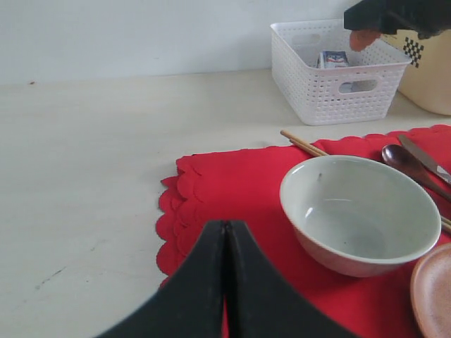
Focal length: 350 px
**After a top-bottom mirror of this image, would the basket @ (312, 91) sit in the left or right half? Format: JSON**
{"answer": "right"}

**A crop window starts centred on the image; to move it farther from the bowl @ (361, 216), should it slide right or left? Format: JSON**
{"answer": "left"}

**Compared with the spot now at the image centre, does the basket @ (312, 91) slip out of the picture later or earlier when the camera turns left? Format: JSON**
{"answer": "earlier"}

